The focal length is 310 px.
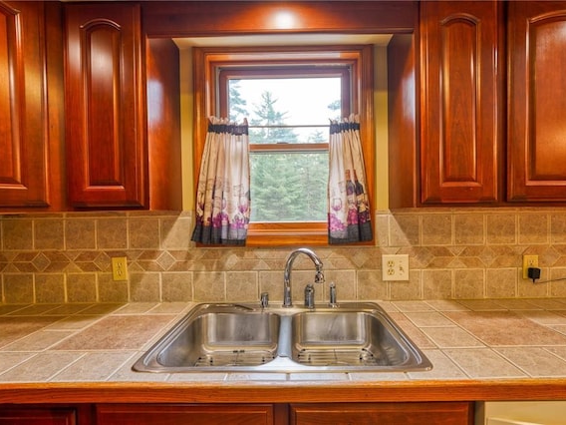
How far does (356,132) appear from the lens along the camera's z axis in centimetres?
142

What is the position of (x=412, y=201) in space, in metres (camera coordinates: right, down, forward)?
(0.49, -0.04, 1.19)

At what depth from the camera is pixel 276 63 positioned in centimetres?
151

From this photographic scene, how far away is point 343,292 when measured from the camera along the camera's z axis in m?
1.44

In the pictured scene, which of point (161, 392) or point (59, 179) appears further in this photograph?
point (59, 179)

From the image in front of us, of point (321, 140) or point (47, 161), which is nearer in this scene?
point (47, 161)

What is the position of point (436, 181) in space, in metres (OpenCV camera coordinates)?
(0.56, -0.11, 1.13)

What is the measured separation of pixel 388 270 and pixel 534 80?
0.91m

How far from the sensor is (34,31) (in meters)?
1.10

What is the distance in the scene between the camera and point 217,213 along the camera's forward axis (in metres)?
1.40

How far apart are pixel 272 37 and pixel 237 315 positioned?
3.92 feet

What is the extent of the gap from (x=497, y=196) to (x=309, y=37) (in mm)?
979

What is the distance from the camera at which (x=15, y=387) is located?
2.55ft

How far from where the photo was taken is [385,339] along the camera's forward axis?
119 centimetres

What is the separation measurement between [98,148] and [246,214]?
629mm

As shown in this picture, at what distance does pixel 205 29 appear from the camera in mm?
1185

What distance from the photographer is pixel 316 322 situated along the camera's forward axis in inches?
53.2

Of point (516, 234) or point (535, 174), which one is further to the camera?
point (516, 234)

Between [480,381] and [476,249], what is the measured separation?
2.65ft

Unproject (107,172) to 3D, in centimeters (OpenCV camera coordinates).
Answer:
(-64, -15, 115)

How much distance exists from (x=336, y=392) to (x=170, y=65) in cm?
140

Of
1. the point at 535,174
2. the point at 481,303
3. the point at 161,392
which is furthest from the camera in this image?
the point at 481,303

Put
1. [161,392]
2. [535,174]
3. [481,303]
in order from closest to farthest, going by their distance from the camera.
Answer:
[161,392], [535,174], [481,303]
